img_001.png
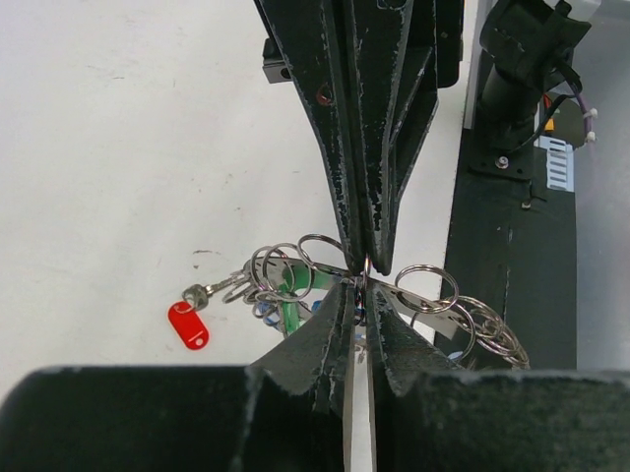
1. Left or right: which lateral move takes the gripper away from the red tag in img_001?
Right
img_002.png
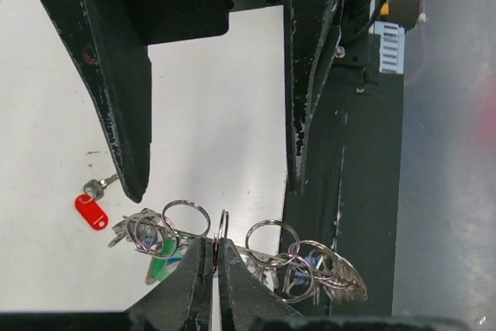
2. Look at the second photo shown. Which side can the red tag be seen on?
Left
